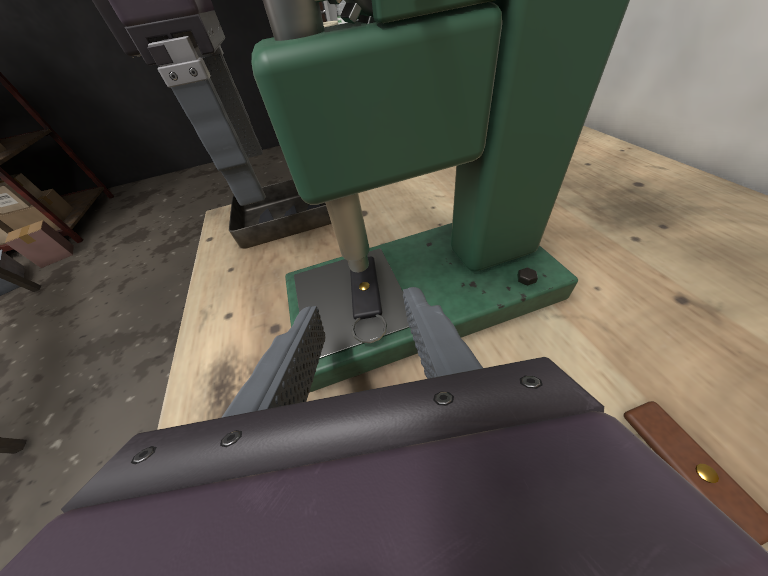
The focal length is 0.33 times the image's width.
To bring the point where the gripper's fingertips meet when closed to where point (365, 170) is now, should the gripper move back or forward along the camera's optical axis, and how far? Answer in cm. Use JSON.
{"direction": "back", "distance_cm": 3.4}

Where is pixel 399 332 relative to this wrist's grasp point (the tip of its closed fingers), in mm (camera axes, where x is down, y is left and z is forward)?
(17, -25, 33)

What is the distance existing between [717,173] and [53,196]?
3629 millimetres

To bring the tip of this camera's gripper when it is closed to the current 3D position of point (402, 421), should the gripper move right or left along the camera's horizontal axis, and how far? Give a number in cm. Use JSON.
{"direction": "right", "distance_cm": 1.7}

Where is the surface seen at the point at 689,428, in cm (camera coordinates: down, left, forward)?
(8.9, -19.3, 17.7)

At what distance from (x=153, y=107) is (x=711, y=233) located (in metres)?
3.739

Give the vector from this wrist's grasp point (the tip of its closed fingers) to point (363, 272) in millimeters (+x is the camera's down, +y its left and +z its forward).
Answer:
(-31, 5, 69)

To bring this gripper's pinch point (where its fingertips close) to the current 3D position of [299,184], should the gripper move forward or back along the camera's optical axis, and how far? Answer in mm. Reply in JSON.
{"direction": "back", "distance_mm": 37}

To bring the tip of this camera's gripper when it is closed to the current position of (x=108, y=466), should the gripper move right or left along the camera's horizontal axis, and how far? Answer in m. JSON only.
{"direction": "left", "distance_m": 0.049}

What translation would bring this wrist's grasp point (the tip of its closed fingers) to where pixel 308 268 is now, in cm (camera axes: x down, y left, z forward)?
(-3.7, 6.2, 9.6)

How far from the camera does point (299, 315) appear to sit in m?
0.167

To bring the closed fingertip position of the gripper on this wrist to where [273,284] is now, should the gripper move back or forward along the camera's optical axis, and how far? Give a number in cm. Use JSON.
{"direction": "forward", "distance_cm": 12.7}

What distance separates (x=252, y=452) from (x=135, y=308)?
83.67 inches

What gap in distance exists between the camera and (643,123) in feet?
1.323

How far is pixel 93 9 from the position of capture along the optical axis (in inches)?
83.32

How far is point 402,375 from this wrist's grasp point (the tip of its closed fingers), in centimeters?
7.1

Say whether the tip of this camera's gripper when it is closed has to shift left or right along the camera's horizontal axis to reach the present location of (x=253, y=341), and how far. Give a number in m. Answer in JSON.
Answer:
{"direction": "left", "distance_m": 0.109}

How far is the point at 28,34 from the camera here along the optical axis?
6.898ft

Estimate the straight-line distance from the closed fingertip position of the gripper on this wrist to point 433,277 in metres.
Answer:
0.092

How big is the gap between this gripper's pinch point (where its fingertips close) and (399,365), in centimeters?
6.9
